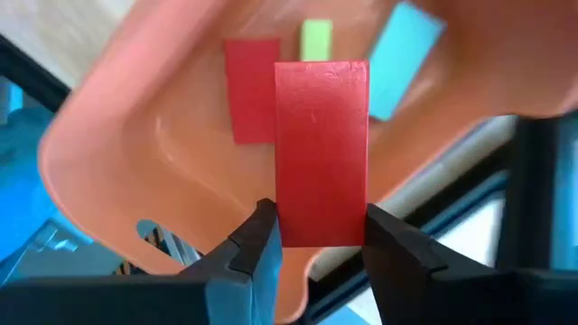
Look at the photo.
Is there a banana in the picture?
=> No, there is no banana in the picture.
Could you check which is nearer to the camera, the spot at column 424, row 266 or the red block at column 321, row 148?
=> the spot at column 424, row 266
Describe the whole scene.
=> A gripper holds a red rectangular block above an orange container. Inside the container are another red block, a light green one and a teal one. The surroundings are blurry, with dark bars and patches of blue around the container.
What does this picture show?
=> It shows a gripper holding a red block over an orange container with a few colored blocks in it.
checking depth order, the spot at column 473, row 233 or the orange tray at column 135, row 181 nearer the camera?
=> the orange tray at column 135, row 181
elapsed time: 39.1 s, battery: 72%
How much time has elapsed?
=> 39.1 s
